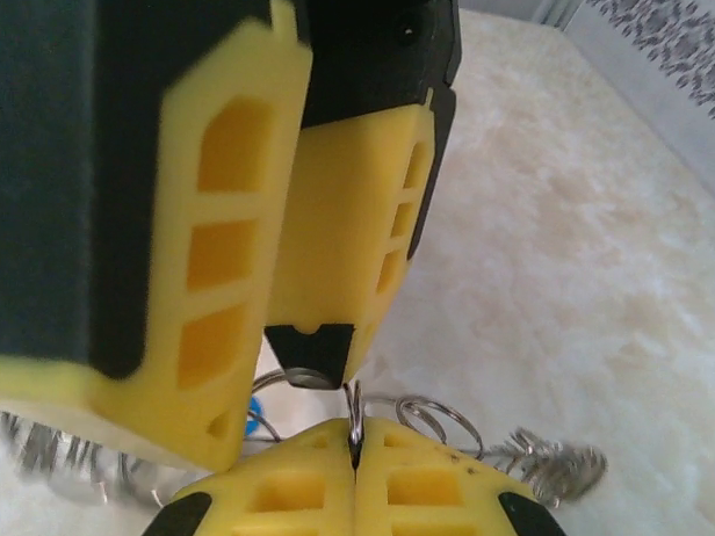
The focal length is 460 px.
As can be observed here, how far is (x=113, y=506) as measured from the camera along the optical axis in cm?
17.7

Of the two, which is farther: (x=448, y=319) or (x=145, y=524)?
(x=448, y=319)

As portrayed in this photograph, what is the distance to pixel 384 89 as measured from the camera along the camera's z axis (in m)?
0.09

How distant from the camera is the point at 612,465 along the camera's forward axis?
250 mm

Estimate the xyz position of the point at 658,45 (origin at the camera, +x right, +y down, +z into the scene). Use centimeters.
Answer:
(37.9, -28.0, 57.4)

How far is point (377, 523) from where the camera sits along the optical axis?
0.184 ft

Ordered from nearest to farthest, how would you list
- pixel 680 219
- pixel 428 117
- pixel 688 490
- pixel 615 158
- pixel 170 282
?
pixel 170 282 → pixel 428 117 → pixel 688 490 → pixel 680 219 → pixel 615 158

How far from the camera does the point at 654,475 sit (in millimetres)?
253

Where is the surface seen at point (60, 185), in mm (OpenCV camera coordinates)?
(-22, -6, 34)

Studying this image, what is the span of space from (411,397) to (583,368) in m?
0.12

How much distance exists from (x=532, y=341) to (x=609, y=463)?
0.08m

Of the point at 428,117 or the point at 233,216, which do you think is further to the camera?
the point at 428,117

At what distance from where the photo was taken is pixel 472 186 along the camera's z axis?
1.224 ft

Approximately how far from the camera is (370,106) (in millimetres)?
88

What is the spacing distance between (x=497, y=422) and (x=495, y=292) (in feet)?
0.30

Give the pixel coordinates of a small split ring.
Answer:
(354, 411)

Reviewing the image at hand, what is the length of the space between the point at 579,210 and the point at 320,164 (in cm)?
36.2

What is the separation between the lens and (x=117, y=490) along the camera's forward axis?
7.11 inches
